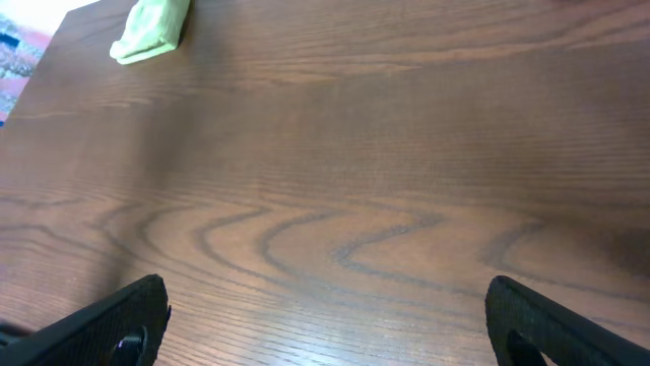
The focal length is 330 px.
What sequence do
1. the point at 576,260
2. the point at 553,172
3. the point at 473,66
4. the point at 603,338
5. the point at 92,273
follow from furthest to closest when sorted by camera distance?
the point at 92,273 > the point at 473,66 > the point at 553,172 > the point at 576,260 > the point at 603,338

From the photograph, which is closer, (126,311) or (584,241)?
(126,311)

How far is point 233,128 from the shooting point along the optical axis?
46.3cm

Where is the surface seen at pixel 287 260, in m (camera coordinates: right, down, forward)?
(-0.037, 0.085, 0.355)

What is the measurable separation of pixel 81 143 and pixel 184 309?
42.1cm

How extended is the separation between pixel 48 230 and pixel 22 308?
0.122m

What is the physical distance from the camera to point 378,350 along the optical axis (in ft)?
0.948

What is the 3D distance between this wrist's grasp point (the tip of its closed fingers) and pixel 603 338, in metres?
0.063

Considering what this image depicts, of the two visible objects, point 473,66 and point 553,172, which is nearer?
point 553,172

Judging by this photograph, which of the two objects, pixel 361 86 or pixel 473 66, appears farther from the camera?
pixel 361 86

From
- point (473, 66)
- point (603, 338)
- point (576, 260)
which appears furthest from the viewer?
point (473, 66)

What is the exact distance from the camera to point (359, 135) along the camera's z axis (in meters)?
0.379

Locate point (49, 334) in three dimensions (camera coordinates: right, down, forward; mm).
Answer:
(-53, 30, 64)

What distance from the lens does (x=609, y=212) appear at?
262 mm

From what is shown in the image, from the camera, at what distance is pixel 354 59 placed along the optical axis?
1.392 feet

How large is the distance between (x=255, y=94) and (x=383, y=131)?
0.206 metres

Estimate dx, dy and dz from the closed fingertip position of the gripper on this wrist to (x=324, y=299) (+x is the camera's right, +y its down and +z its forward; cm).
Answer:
(0.3, 8.1, 22.9)

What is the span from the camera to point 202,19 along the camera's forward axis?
23.62 inches

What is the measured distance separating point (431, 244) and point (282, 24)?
0.396m

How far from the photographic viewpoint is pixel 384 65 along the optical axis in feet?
1.321

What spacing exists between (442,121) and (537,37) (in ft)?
0.432

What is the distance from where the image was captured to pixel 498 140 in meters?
0.317

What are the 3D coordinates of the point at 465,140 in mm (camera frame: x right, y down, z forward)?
(144, -41, 329)

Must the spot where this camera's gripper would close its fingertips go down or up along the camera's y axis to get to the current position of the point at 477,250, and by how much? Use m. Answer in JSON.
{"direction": "down", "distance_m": 0.026}

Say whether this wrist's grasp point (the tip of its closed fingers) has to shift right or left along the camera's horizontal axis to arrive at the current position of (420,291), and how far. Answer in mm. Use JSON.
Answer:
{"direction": "right", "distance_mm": 89}

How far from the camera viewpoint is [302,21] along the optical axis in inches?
19.33

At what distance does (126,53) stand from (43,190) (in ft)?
0.969
